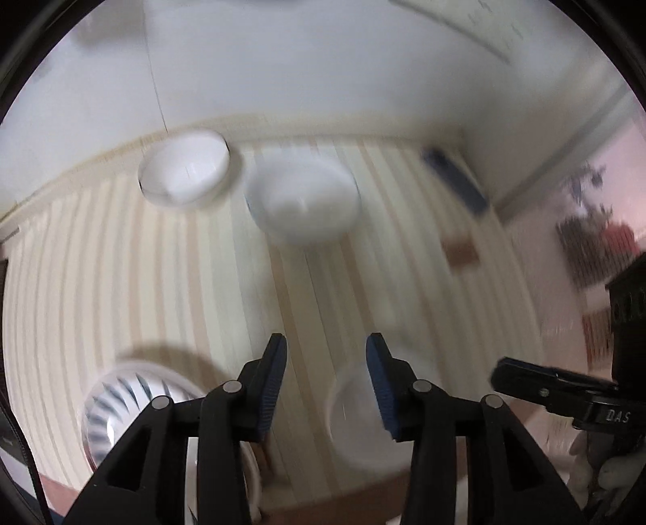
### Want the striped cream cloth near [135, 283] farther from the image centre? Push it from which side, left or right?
Right

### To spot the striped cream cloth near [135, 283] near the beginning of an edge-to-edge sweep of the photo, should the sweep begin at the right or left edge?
Left

